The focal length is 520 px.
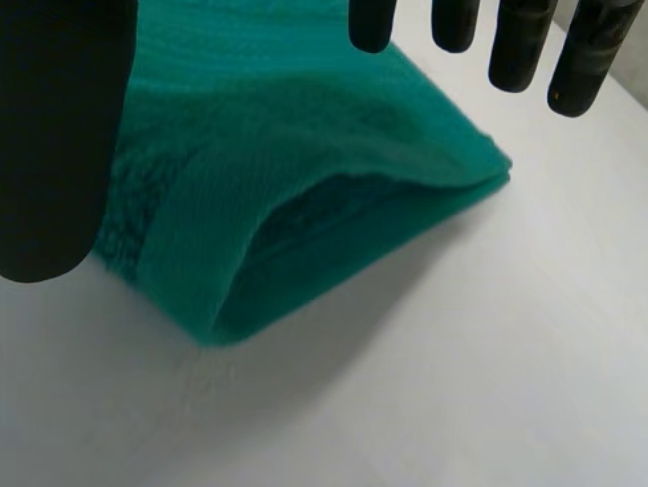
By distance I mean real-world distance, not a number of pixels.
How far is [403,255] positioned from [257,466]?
9.1 centimetres

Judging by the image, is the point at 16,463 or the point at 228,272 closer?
the point at 16,463

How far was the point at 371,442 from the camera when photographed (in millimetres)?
134

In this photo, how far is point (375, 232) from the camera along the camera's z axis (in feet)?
0.595

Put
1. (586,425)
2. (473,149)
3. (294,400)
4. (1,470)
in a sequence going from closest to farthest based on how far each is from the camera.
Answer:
(1,470)
(294,400)
(586,425)
(473,149)

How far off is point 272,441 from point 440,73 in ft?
0.773

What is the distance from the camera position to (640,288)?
259 millimetres

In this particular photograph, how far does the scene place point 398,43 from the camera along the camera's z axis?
291 millimetres

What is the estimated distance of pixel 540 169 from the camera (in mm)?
284

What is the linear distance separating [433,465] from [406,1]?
0.962ft

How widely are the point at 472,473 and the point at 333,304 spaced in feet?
0.200

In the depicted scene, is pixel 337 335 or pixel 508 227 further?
pixel 508 227

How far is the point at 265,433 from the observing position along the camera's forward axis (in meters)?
0.122

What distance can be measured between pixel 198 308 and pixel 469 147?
0.547ft

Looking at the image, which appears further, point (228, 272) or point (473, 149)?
point (473, 149)

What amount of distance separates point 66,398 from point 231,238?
0.194 ft

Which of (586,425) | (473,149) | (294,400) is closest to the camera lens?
(294,400)

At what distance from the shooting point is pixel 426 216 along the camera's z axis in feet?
0.658

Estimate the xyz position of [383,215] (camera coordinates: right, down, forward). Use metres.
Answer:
(0.022, -0.010, 0.188)

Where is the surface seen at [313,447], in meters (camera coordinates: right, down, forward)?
(-0.002, 0.049, 0.126)

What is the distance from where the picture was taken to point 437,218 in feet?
0.672

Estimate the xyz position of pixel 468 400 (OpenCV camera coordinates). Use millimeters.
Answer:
(44, 48, 159)

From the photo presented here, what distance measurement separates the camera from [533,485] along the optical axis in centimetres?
15.2
